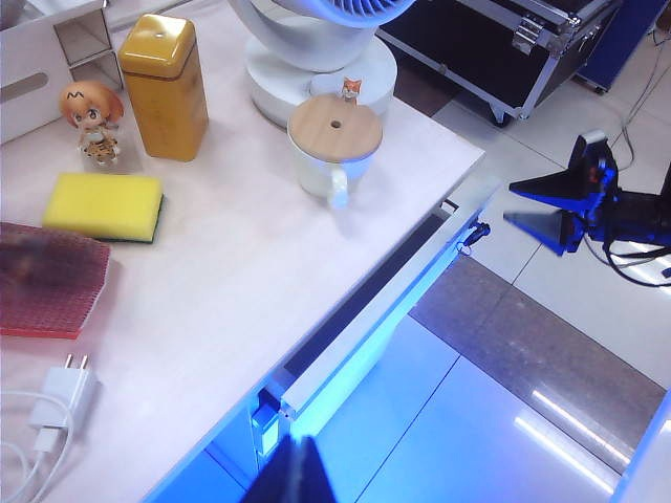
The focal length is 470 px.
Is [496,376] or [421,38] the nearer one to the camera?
[496,376]

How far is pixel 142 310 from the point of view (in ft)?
1.51

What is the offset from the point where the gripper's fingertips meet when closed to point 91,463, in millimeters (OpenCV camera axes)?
(-192, 131, 287)

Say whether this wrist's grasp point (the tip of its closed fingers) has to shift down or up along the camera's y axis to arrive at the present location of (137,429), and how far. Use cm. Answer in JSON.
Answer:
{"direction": "down", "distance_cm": 11.0}

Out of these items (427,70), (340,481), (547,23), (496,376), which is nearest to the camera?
(340,481)

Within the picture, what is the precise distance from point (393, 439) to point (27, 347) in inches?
35.80

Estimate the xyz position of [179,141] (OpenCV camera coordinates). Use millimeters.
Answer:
(-189, -128, 549)

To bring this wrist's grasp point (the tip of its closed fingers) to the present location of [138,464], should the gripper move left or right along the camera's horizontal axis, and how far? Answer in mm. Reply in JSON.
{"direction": "left", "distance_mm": 156}

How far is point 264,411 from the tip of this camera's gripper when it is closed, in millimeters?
528

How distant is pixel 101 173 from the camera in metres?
0.55

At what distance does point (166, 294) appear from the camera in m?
0.47

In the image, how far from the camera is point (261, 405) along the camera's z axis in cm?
59.2

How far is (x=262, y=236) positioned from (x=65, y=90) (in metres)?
0.24

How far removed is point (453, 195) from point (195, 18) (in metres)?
0.49

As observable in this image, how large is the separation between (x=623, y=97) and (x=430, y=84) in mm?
872

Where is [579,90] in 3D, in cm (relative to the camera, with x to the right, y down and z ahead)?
(101.4, -70.2, 206.8)

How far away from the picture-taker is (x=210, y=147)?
0.59 meters

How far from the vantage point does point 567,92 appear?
2052 millimetres

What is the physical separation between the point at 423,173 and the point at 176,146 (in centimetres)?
30.3

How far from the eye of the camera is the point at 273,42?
57.1 cm

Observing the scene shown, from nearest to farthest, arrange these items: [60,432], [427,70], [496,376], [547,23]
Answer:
[60,432]
[496,376]
[547,23]
[427,70]

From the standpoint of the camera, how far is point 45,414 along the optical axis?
0.38 m

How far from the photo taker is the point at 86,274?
444mm

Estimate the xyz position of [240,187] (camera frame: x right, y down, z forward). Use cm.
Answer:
(-12.3, -7.8, 56.2)

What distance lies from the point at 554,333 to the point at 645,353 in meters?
0.27

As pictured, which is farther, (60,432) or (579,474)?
(579,474)

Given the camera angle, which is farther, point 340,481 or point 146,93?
point 340,481
